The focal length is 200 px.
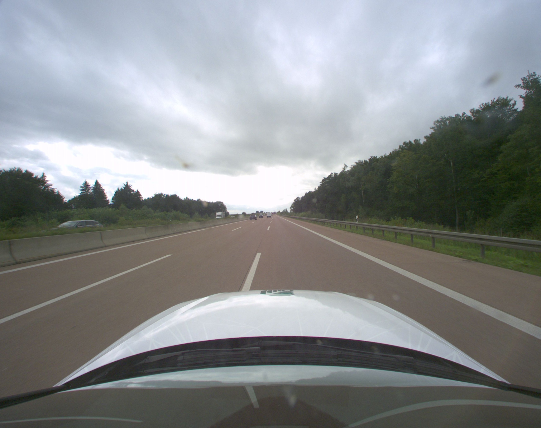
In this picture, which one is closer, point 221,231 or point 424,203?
point 221,231

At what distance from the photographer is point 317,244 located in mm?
9993

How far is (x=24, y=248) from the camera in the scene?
282 inches

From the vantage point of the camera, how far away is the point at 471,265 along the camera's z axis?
568 cm

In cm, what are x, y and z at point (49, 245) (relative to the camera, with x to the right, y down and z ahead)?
(-885, 128, 797)

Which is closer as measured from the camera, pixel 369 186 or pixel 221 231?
pixel 221 231

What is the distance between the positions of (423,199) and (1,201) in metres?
116

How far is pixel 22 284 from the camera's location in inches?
183

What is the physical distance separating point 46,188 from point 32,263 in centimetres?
10244

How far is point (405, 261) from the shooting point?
20.4 feet

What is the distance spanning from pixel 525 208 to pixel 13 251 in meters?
46.7

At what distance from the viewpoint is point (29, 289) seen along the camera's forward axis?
4.31m

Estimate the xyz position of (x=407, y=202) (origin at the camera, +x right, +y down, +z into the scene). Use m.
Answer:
(34.37, -2.54, 52.12)

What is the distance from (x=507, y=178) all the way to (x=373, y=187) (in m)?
33.2

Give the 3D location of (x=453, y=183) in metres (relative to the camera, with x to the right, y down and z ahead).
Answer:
(42.53, -6.76, 47.98)

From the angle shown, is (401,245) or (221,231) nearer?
(401,245)

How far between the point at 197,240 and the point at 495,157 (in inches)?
2429

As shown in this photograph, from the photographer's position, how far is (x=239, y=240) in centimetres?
1196

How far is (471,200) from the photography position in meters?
43.6

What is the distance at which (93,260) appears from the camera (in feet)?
23.2

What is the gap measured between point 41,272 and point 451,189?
6403 cm

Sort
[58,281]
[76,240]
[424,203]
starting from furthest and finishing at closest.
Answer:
[424,203] > [76,240] > [58,281]

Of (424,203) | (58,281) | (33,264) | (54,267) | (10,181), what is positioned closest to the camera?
(58,281)
